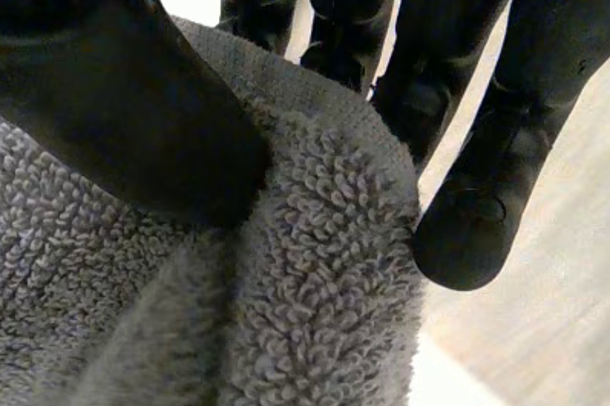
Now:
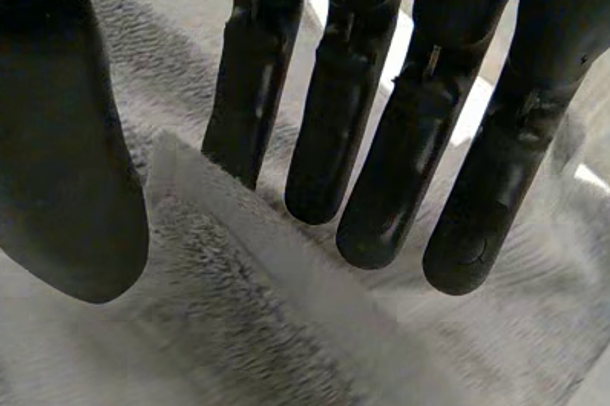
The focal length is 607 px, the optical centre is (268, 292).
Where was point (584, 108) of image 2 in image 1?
[572, 365]
